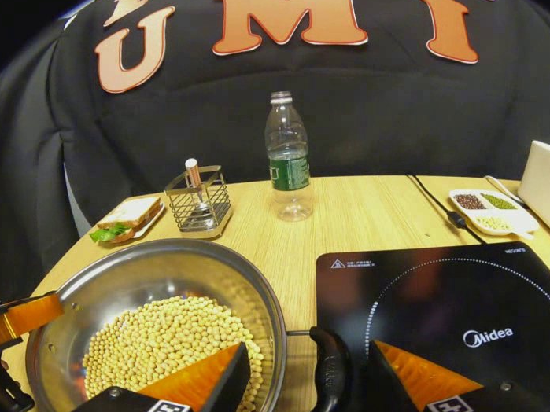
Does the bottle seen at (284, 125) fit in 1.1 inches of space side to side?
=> Nope
